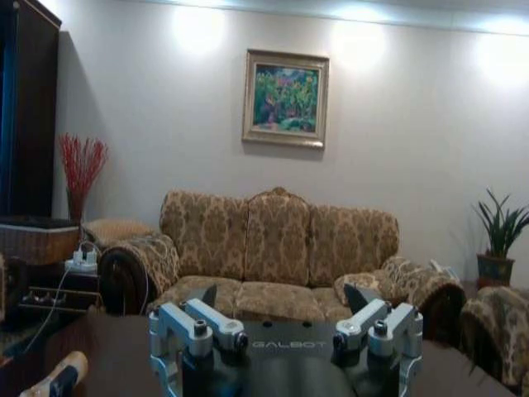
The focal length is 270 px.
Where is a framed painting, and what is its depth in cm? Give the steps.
Pixel: (287, 84)
Endpoints: (244, 96), (327, 102)
Span in the image = sqrt((327 - 244)**2 + (102 - 96)**2) = 83 px
True span ~ 79.0 cm
Depth = focal length * true span / span in the image = 270 * 79.0 / 83 = 257.0 cm
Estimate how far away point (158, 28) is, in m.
2.564
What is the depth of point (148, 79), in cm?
256.7
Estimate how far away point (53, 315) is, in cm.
174.0
